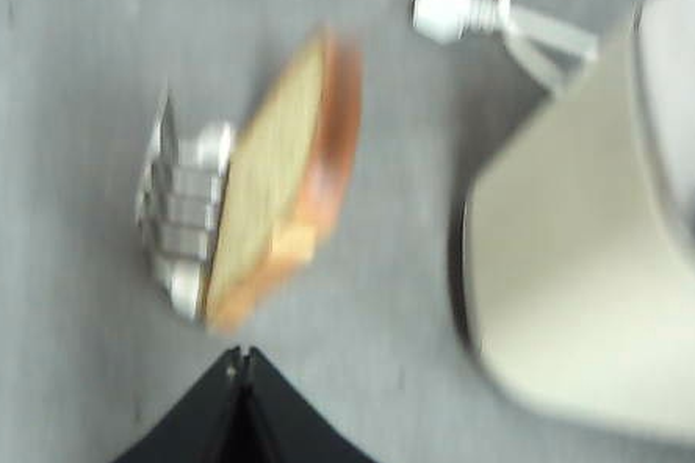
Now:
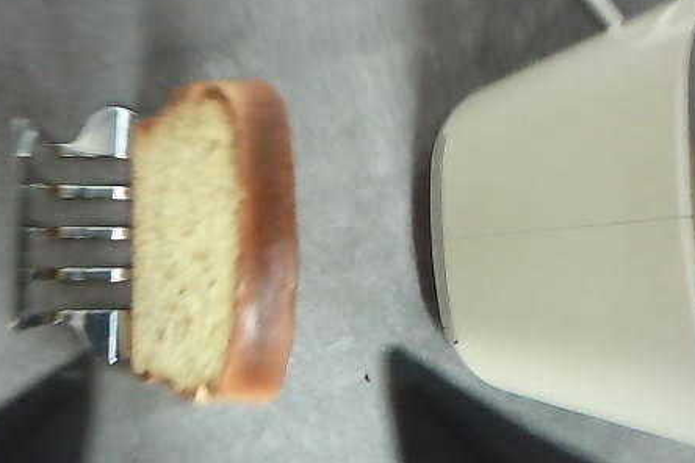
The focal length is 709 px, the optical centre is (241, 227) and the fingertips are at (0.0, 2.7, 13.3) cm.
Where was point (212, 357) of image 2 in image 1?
[286, 195]
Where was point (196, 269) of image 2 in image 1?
[279, 162]
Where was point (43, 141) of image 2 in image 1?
[170, 132]
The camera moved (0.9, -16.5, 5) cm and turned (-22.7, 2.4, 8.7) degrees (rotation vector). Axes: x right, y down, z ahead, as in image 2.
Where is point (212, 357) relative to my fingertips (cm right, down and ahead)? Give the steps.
Same point in image 1: (286, 195)
Lens distortion: small
With the camera's turn undone = (286, 195) rotated by (22.7, -2.4, -8.7) degrees = (230, -112)
Parallax in y = -112 - 357 = -469 px
Pixels from centre = -112 - 227 = -339 px
Depth = (focal length · move down - pixels from centre · move ahead) / parallax = (709 · (-16.5) - (-339) · 5) / (-469) = (-11698.5 - (-1695)) / (-469) = -10003.5 / (-469) = 21.3 cm
Right of the camera = (x - centre x) · depth / focal length = (212 - 241) · 21.3 / 709 = -0.9 cm
Down from the camera = (y - centre y) · depth / focal length = (357 - 227) · 21.3 / 709 = 3.9 cm
From the fingertips = (right, down, depth) - fingertips = (-0.9, 3.9, 21.3) - (0.0, 2.7, 13.3) = (-0.9, 1.2, 8.0) cm
If I closed now, would that point be between the fingertips? no
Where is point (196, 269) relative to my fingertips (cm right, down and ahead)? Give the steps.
Same point in image 1: (279, 162)
Lens distortion: small
With the camera's turn undone = (279, 162) rotated by (22.7, -2.4, -8.7) degrees = (217, -151)
Parallax in y = -151 - 269 = -420 px
Pixels from centre = -151 - 227 = -378 px
Depth = (focal length · move down - pixels from centre · move ahead) / parallax = (709 · (-16.5) - (-378) · 5) / (-420) = (-11698.5 - (-1890)) / (-420) = -9808.5 / (-420) = 23.4 cm
Right of the camera = (x - centre x) · depth / focal length = (196 - 241) · 23.4 / 709 = -1.5 cm
Down from the camera = (y - centre y) · depth / focal length = (269 - 227) · 23.4 / 709 = 1.4 cm
From the fingertips = (right, down, depth) - fingertips = (-1.5, 1.4, 23.4) - (0.0, 2.7, 13.3) = (-1.5, -1.3, 10.1) cm
If I closed now, would that point be between the fingertips? no
